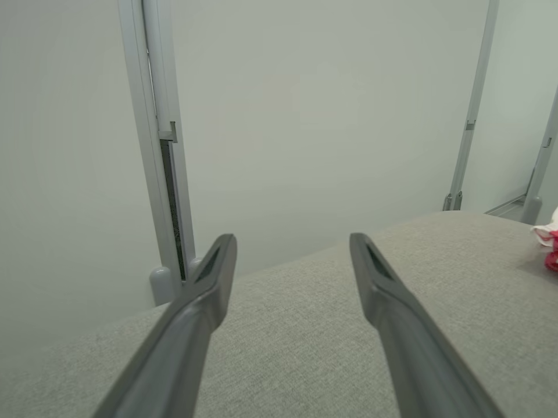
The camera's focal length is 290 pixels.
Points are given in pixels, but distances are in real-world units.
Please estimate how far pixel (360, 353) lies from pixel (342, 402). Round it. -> Approximately 4 centimetres.
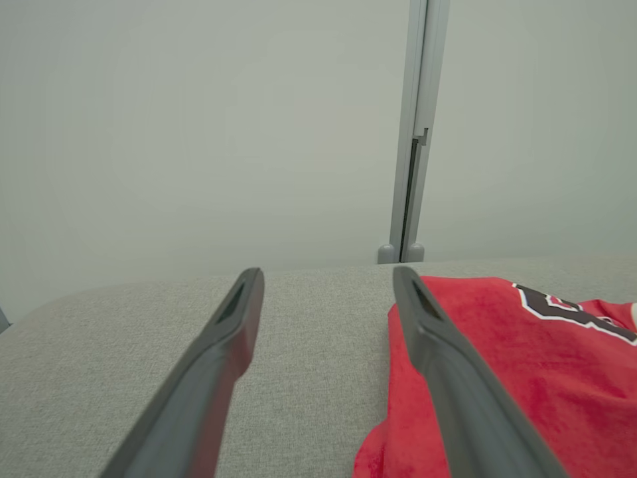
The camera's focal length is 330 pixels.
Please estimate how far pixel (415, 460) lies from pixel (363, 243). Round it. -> Approximately 62 centimetres.
